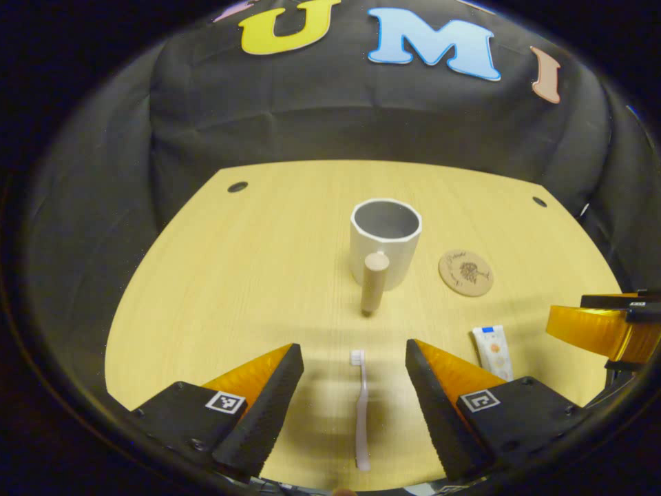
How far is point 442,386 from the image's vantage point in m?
0.078

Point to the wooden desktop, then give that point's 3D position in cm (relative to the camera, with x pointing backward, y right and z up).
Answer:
(239, 275), at (-35.8, -16.1, -5.5)

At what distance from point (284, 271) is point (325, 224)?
14.8 centimetres

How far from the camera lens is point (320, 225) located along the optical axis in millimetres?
446

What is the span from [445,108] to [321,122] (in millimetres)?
400

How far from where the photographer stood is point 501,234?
0.391 meters

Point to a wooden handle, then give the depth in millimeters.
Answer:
(374, 281), 228 millimeters

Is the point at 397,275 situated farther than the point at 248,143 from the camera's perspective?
No

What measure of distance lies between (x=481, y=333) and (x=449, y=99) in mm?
712

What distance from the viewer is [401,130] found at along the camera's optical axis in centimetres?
57.3

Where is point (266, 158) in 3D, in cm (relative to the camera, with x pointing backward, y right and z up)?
(-71.5, -24.2, 37.1)

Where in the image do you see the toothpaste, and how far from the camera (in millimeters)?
[493, 350], 212 millimeters

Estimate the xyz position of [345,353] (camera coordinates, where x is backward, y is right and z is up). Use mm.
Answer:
(-257, 18, -158)

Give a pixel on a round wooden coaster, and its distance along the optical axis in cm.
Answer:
(466, 273), 33.2 cm

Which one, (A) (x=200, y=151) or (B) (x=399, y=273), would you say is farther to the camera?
(A) (x=200, y=151)

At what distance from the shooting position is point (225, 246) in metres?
0.413

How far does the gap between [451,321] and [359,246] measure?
0.192 meters

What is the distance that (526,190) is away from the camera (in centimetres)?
53.9

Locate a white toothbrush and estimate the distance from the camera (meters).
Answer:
(361, 406), 0.198 meters

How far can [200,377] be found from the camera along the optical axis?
22.1 centimetres

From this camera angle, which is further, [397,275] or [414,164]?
[414,164]

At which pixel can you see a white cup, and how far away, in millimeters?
(385, 241), 254 millimeters

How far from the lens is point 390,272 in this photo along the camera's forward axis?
0.960ft
